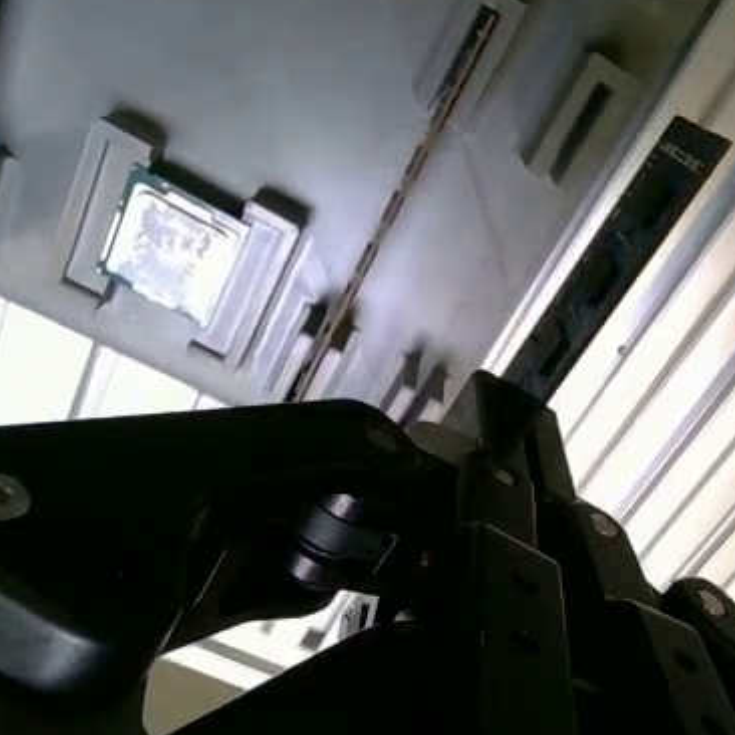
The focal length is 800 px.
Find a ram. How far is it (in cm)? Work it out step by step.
Position in the image: (613, 256)
Opposite edges: (524, 388), (704, 129)
Size in the image = √((704 - 524)² + (388 - 129)²) = 315 px
True size ≈ 5.5 cm
Distance = focal length × true size / size in the image = 800 × 5.5 / 315 = 14.0 cm
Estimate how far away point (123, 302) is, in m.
0.26
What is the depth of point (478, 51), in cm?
21.3
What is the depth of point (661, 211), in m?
0.13
